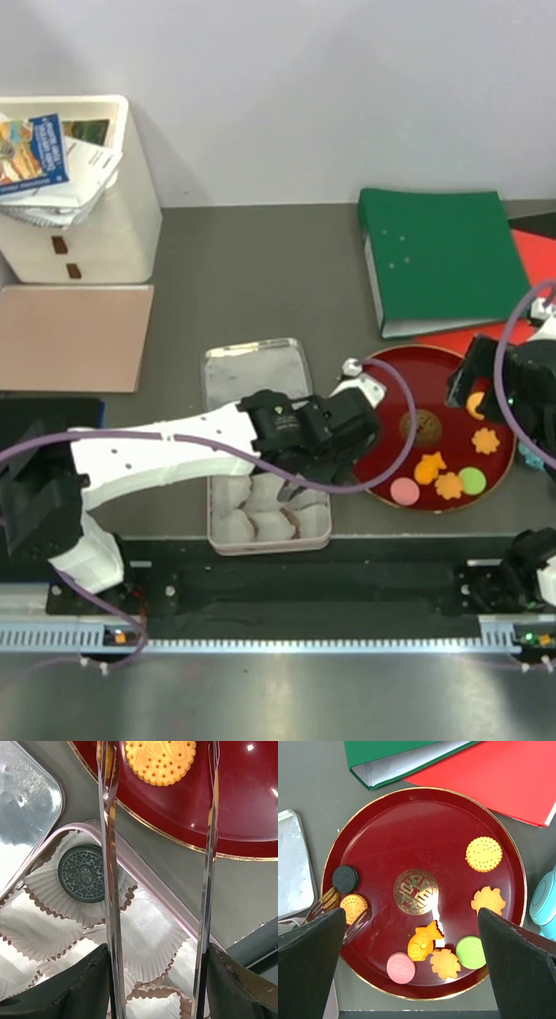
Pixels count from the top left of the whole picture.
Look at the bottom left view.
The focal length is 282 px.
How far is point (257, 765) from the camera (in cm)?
19.7
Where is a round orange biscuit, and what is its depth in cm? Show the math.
Location: (159, 759)
Opposite edges: (128, 763), (191, 763)
Size in the image = 191 - 128 = 63 px
Real size ≈ 4.3 cm
Distance from the camera = focal length * real size / size in the image = 282 * 4.3 / 63 = 19.2 cm
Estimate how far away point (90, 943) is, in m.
0.219
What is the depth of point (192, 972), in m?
0.239
